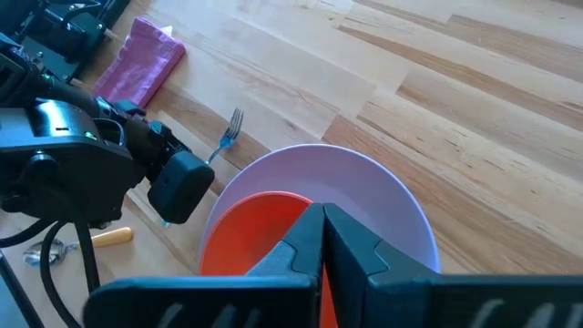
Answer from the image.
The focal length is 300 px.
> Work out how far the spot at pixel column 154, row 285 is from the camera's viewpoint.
3.6 cm.
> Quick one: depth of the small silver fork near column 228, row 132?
41.1 cm.
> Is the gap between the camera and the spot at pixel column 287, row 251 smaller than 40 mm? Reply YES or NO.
NO.
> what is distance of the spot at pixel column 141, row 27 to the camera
49.6 cm.
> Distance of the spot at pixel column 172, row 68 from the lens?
47.7 cm.
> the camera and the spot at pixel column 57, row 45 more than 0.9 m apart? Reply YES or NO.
NO.
